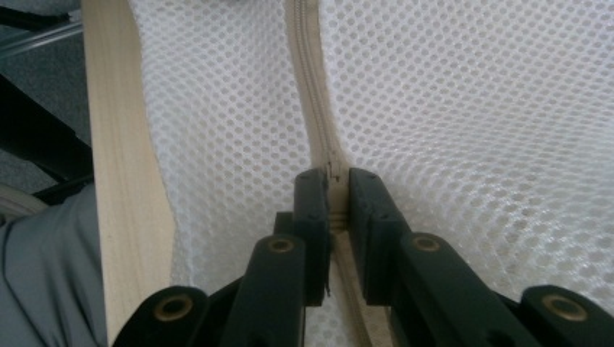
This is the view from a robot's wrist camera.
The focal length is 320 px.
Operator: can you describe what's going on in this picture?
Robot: a black gripper is holding the beige zipper on a piece of white mesh fabric, which is lying on a light wood table. at the left edge you can see part of someone's grey clothing, some dark furniture legs or bars and a grey floor.
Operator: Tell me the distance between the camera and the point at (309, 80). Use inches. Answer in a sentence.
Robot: That's 4.3 inches.
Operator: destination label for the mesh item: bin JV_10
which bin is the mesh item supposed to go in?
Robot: bin JV_10
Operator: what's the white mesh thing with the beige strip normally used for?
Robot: probably holding laundry in the wash
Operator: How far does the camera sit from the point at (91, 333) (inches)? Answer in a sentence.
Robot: That's 7.1 inches.
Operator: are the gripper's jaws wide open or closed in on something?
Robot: closed in on something
